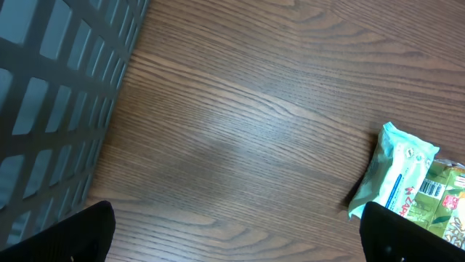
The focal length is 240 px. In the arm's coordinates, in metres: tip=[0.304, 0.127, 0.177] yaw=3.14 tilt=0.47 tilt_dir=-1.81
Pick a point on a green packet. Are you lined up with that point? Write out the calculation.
Green packet: at (437, 213)
Going straight down, the gripper lands at: (213, 159)
Error right in the image ≈ 0.276 m
Error up in the image ≈ -0.065 m
Image right, in the arm's axes = (cos(yaw), sin(yaw)) = (cos(3.14), sin(3.14)) = (-1.000, 0.002)
Image up, in the arm's axes = (-sin(yaw), cos(yaw)) = (-0.002, -1.000)
Move = error right * image right + error up * image up = 0.276 * (-1.000, 0.002) + (-0.065) * (-0.002, -1.000) = (-0.276, 0.066) m
Goal = tip + move = (0.304, 0.127) + (-0.276, 0.066) = (0.028, 0.193) m
Distance to move = sqrt((-0.276)^2 + 0.066^2) = 0.284 m
Lined up (within 0.02 m)? 0.284 >= 0.02, so no
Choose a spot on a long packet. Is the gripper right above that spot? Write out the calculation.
Long packet: at (404, 153)
Going straight down, the gripper lands at: (213, 159)
Error right in the image ≈ 0.221 m
Error up in the image ≈ 0.010 m
Image right, in the arm's axes = (cos(yaw), sin(yaw)) = (cos(3.14), sin(3.14)) = (-1.000, 0.002)
Image up, in the arm's axes = (-sin(yaw), cos(yaw)) = (-0.002, -1.000)
Move = error right * image right + error up * image up = 0.221 * (-1.000, 0.002) + 0.010 * (-0.002, -1.000) = (-0.221, -0.010) m
Goal = tip + move = (0.304, 0.127) + (-0.221, -0.010) = (0.083, 0.117) m
Distance to move = sqrt((-0.221)^2 + (-0.010)^2) = 0.221 m
Lined up (within 0.02 m)? 0.221 >= 0.02, so no
